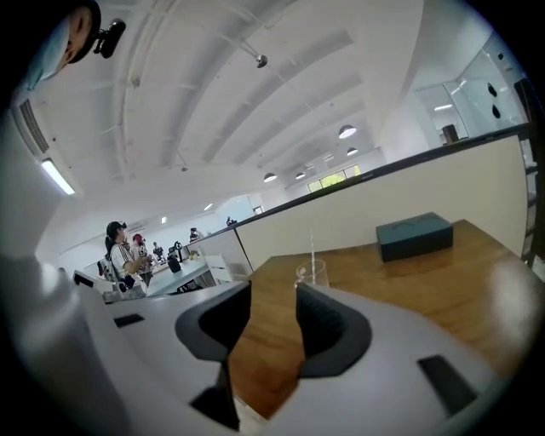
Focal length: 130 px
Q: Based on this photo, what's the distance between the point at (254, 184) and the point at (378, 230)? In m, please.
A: Roughly 5.265 meters in a straight line.
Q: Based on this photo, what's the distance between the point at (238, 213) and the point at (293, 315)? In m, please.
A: Roughly 5.401 meters in a straight line.
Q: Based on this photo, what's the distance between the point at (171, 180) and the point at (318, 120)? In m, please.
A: Roughly 5.314 meters in a straight line.
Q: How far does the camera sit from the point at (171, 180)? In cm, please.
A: Approximately 344.2 centimeters.
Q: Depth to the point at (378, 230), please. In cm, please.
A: 40.4 centimeters or so.
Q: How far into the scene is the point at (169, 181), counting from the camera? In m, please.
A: I'd say 3.395 meters.
